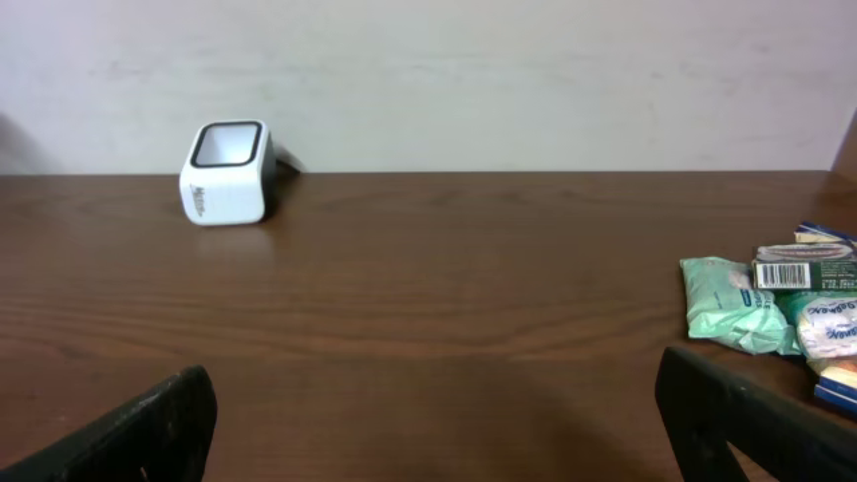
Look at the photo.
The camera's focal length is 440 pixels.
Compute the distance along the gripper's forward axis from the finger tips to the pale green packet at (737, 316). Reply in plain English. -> The forward distance from the fingertips along the gripper's axis to the pale green packet at (737, 316) is 19.2 centimeters.
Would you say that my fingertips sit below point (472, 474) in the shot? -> No.
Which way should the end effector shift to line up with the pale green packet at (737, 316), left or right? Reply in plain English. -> Measured against the claw, the pale green packet at (737, 316) lies right.
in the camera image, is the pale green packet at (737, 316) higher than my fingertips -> Yes.
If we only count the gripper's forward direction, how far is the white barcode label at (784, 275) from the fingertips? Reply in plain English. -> Along the tool axis, the white barcode label at (784, 275) sits beyond the tool tip by 21.6 centimeters.
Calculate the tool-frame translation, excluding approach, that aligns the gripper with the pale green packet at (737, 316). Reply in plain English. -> The in-plane displacement from the gripper axis to the pale green packet at (737, 316) amounts to 22.7 centimeters right and 11.1 centimeters down.
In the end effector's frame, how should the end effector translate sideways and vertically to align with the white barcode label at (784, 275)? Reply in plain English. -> Aligning the claw with the white barcode label at (784, 275) in gripper coordinates takes 27.1 centimeters right and 8.9 centimeters down.
